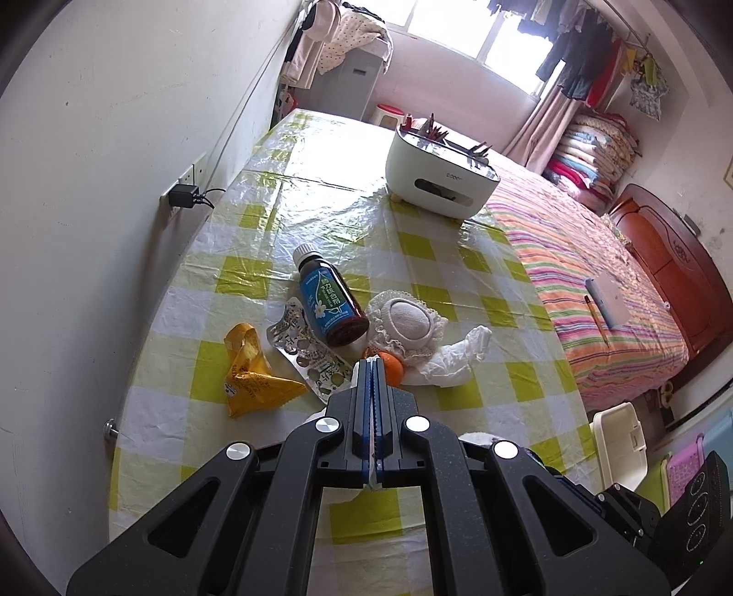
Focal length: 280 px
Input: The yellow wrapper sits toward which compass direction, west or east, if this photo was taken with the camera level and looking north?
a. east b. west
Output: b
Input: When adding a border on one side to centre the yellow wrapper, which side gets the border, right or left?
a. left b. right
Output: a
